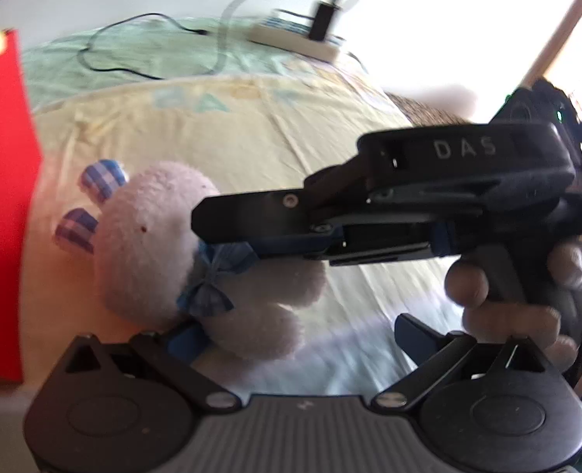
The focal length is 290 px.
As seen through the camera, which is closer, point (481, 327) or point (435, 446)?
point (435, 446)

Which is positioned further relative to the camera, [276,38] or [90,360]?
[276,38]

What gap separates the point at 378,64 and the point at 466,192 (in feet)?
2.507

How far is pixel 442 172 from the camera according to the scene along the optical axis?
6.6 cm

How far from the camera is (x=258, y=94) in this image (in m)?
0.297

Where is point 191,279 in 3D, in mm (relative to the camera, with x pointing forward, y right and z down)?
(115, -41, 18)

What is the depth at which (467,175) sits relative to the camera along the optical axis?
6.5 centimetres

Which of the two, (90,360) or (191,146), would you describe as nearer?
(90,360)

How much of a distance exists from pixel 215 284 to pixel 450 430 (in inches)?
3.99

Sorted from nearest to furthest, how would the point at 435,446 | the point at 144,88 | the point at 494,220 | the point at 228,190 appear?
the point at 435,446, the point at 494,220, the point at 228,190, the point at 144,88

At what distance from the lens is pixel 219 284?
11.9 cm

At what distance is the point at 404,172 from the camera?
0.069 m

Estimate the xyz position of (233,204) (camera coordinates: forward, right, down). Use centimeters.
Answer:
(9.2, -1.9, -1.0)

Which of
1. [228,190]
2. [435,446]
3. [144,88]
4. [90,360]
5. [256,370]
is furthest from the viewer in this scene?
[144,88]

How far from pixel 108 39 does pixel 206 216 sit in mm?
501

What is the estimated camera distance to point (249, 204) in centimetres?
9.1

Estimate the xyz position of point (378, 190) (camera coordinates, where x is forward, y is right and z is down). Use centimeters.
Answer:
(7.1, 2.2, -1.2)

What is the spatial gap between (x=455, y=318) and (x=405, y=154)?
7.15 inches

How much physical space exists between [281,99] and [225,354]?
27.0 cm

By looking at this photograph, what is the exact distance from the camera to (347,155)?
0.897 ft

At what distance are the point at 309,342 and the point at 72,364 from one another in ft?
0.418

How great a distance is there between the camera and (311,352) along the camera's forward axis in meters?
0.158

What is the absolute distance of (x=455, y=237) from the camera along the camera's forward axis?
0.347ft
